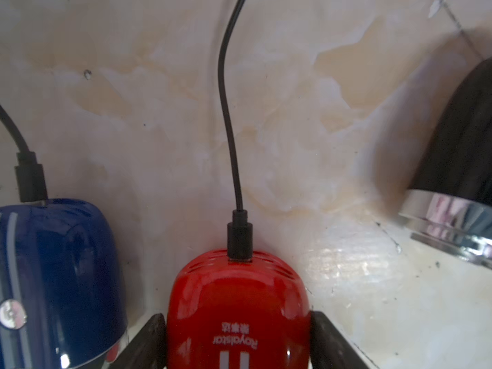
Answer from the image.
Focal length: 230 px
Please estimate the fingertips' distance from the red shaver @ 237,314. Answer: 2.4 cm
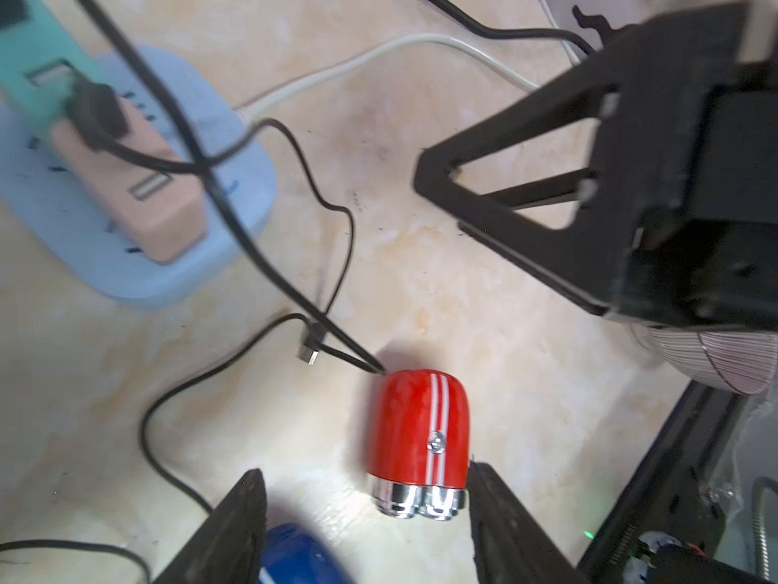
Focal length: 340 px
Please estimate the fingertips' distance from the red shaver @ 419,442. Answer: 8.8 cm
